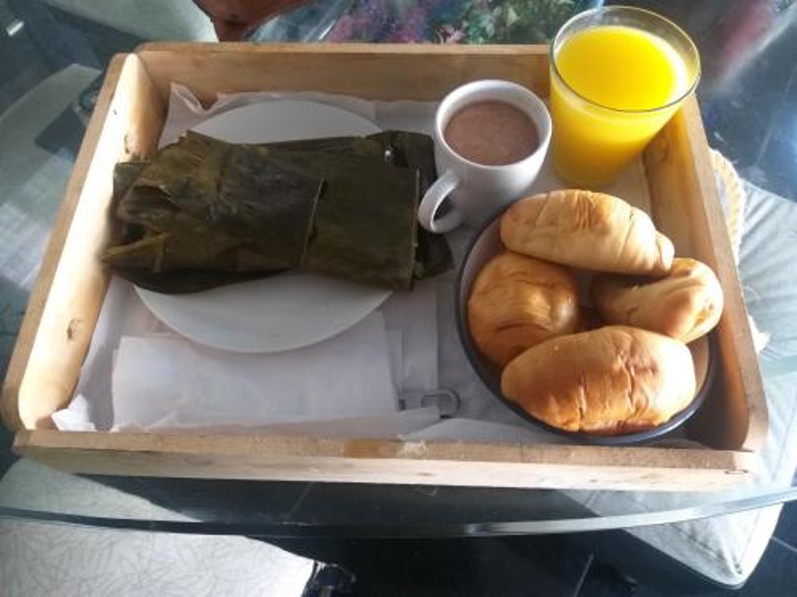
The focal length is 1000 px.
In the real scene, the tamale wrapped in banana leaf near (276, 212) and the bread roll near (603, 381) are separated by 24.8 cm, point to point.
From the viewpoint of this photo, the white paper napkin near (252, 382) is 64.2 cm away.
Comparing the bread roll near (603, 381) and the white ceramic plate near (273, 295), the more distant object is the white ceramic plate.
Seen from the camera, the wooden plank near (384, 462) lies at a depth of 58.2 cm.
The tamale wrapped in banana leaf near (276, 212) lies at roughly 66.5 cm from the camera.
